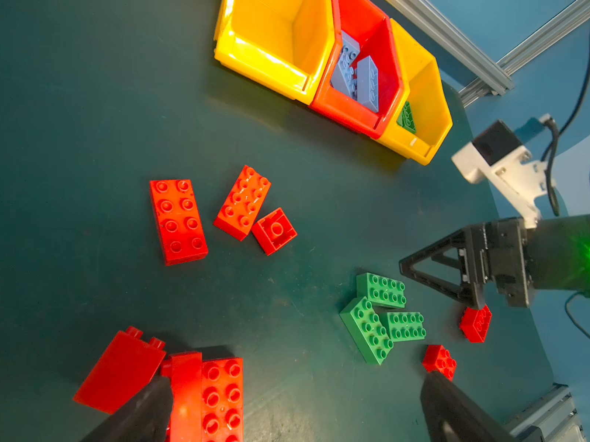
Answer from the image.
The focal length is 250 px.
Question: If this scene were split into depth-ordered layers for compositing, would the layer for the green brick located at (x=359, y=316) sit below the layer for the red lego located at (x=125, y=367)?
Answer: yes

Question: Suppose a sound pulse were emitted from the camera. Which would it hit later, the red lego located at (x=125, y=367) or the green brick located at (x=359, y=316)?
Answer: the green brick

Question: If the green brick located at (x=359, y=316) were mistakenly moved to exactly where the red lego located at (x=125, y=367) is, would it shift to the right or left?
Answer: left

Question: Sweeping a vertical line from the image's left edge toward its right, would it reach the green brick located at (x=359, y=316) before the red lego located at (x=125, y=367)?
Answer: no

